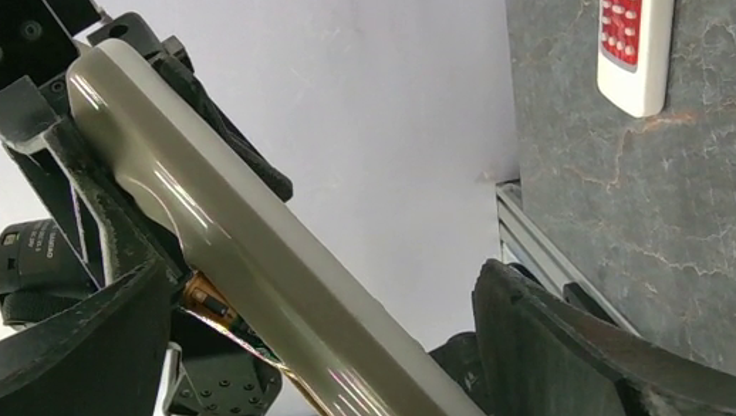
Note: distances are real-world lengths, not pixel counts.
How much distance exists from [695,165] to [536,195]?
0.886 feet

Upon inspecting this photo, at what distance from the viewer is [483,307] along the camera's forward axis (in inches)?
5.57

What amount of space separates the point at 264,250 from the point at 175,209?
0.079 ft

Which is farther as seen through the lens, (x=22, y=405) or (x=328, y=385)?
(x=328, y=385)

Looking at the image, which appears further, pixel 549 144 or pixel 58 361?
pixel 549 144

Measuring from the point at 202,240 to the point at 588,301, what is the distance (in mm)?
440

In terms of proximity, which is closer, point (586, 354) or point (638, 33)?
point (586, 354)

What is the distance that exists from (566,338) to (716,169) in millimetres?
262

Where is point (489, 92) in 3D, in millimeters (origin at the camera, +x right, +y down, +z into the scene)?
(133, -127, 686)

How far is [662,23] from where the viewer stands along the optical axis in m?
0.321

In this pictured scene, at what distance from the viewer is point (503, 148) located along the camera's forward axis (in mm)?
713

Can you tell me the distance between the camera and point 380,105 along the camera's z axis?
0.678m

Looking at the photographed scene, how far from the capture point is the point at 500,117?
2.289 ft

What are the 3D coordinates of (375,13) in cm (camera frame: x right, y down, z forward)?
(0.7, -20.4, 64.3)

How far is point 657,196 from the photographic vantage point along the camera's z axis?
0.376 meters

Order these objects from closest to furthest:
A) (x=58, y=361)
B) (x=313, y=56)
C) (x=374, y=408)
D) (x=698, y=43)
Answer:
(x=58, y=361) < (x=374, y=408) < (x=698, y=43) < (x=313, y=56)

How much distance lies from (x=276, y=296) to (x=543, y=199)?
0.494 meters

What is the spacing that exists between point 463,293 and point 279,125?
310 millimetres

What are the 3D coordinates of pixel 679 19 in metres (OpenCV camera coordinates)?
(0.157, -0.095, 0.318)

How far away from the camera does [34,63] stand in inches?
9.61

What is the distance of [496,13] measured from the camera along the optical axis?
0.655 m

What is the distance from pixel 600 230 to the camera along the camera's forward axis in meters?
0.469

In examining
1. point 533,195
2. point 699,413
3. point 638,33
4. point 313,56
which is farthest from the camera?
point 313,56
